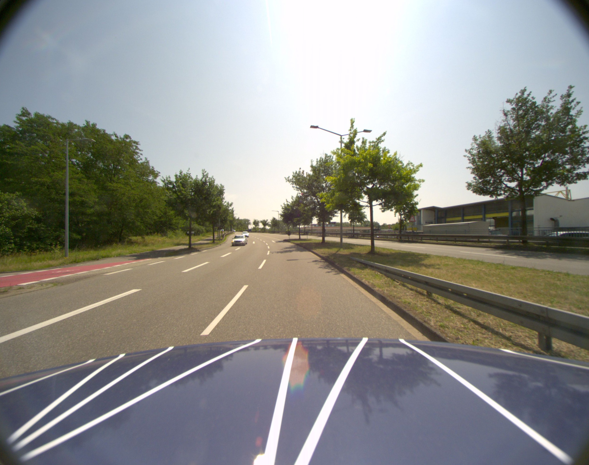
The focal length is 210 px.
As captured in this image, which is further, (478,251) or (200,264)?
(478,251)

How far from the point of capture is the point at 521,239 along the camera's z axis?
42.7ft

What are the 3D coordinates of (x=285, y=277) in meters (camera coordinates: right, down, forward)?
(-0.36, 1.60, 7.70)

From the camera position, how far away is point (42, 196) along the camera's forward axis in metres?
18.4

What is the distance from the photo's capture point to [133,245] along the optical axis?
2479cm

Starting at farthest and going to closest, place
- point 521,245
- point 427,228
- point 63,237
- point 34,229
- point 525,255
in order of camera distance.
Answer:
1. point 427,228
2. point 63,237
3. point 34,229
4. point 521,245
5. point 525,255

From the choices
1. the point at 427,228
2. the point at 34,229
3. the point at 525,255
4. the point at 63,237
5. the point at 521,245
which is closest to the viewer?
the point at 525,255

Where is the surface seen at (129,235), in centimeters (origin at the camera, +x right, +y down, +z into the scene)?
(-2223, 6, 2775)

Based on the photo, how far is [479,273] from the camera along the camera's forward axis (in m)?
6.82

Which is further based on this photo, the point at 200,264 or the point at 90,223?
the point at 90,223

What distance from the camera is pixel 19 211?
1488 centimetres

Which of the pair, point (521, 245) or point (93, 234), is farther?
point (93, 234)

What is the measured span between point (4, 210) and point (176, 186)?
35.3ft

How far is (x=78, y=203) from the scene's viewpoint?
19.0m

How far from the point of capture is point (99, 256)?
15047 mm

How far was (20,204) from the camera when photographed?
15390mm

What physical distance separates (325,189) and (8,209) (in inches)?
953

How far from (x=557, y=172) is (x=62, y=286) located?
25892 millimetres

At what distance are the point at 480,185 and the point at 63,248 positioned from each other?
34357mm

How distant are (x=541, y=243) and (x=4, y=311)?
2606 cm

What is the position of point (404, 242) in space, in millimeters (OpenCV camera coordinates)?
(11927, 866, 22627)

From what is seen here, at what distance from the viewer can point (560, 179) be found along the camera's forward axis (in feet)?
39.5

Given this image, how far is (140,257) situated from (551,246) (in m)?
30.1
